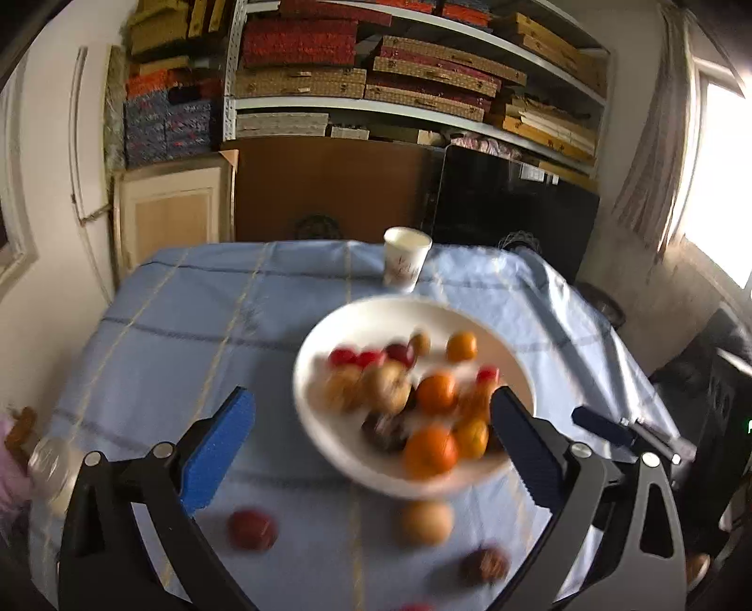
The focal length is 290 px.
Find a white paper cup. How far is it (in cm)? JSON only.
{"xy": [407, 259], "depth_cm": 41.7}
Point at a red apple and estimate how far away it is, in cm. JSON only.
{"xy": [253, 528], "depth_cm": 14.8}
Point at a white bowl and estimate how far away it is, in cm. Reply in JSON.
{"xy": [371, 319], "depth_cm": 36.2}
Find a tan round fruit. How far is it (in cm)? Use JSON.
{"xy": [426, 522], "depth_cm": 16.9}
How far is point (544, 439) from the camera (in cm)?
7.1
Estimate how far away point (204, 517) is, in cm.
16.4
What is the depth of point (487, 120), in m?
1.042
